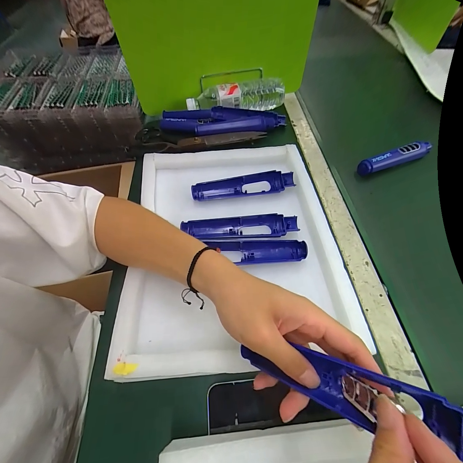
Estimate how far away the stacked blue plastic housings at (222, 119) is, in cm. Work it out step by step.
Opposite edges: (159, 125), (285, 116)
Actual span: about 27.7 cm
Span in pixels = sqrt((285 - 159)^2 + (125 - 116)^2) = 126 px
Focal length: about 230 px
Distance = focal length * actual span / span in pixels = 230 * 27.7 / 126 = 50.6 cm
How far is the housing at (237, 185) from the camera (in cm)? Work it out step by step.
Opposite edges: (191, 193), (293, 179)
Actual span: about 17.5 cm
Span in pixels = sqrt((293 - 191)^2 + (193 - 179)^2) = 103 px
Distance = focal length * actual span / span in pixels = 230 * 17.5 / 103 = 39.1 cm
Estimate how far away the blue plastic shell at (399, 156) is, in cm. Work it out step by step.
Opposite edges: (356, 170), (432, 145)
Actual span: about 16.0 cm
Span in pixels = sqrt((432 - 356)^2 + (170 - 145)^2) = 80 px
Distance = focal length * actual span / span in pixels = 230 * 16.0 / 80 = 46.0 cm
